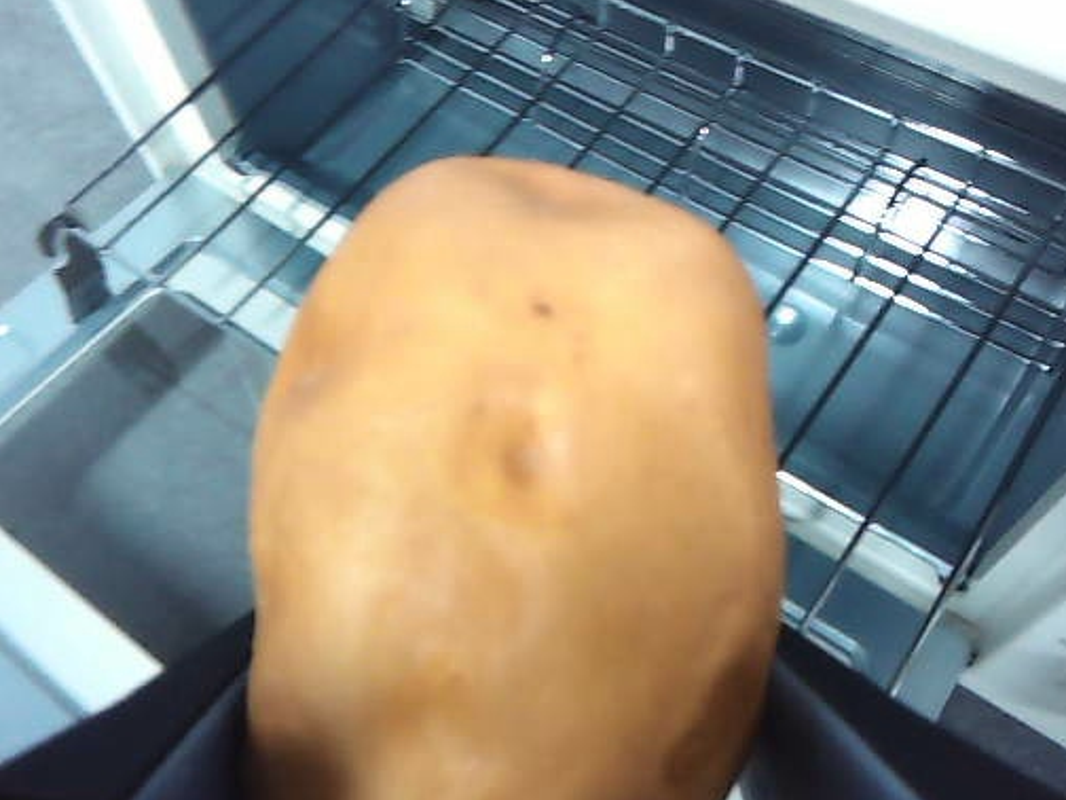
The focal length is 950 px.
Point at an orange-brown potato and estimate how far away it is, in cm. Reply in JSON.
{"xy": [510, 538], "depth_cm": 8.2}
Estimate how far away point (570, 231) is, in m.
0.094
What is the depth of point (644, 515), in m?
0.085
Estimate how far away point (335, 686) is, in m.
0.084
